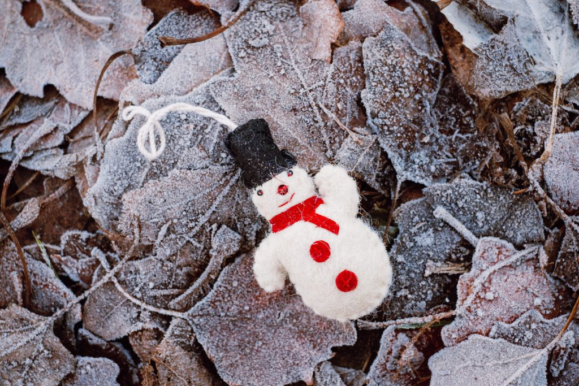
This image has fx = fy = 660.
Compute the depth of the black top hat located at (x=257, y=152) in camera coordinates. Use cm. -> 30.6 cm
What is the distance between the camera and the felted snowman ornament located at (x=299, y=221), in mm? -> 302 mm
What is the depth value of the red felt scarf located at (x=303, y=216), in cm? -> 30.3 cm
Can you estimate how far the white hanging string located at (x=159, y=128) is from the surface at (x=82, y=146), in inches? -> 2.2 in
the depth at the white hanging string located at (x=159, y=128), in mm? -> 324 mm
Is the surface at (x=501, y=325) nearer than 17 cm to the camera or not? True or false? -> false
